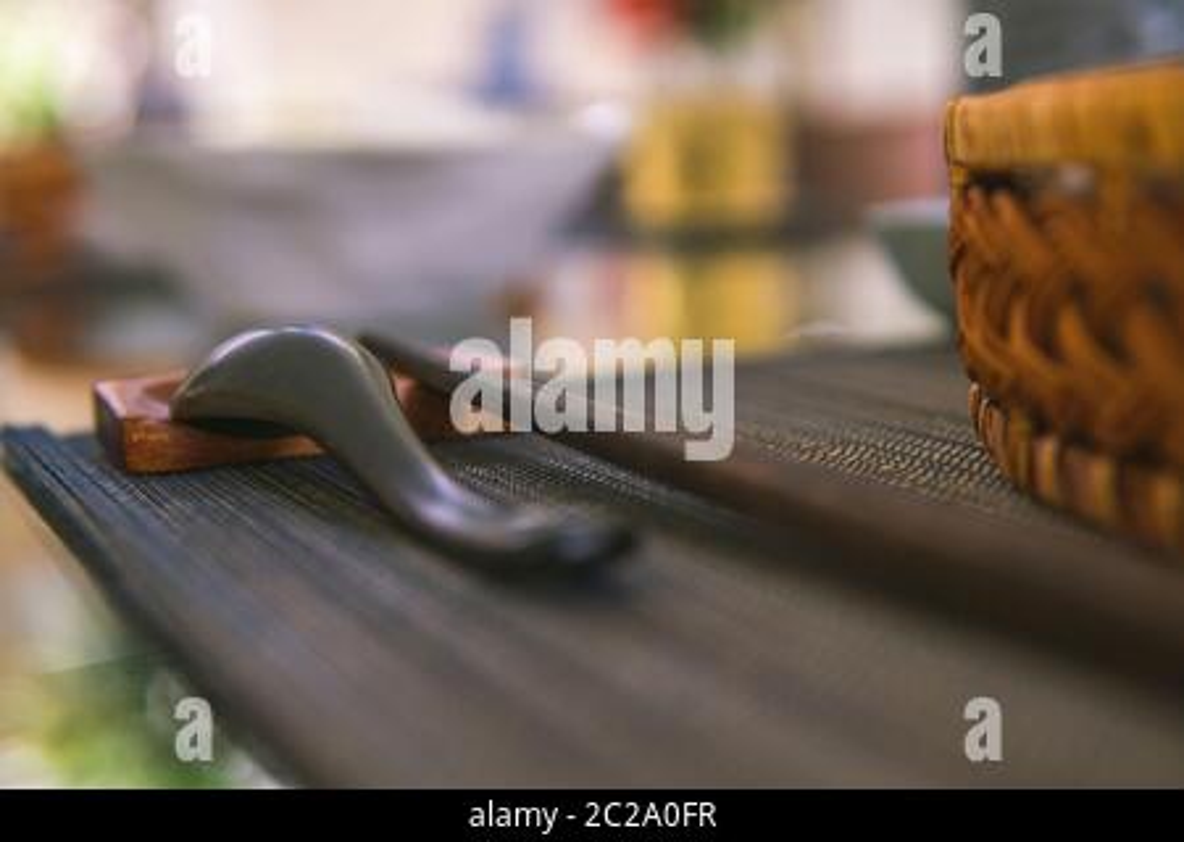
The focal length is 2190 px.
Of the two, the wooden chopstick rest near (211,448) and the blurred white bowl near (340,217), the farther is the blurred white bowl.
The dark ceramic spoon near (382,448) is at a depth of 47.1 cm.
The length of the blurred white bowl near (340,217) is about 21.1 cm.
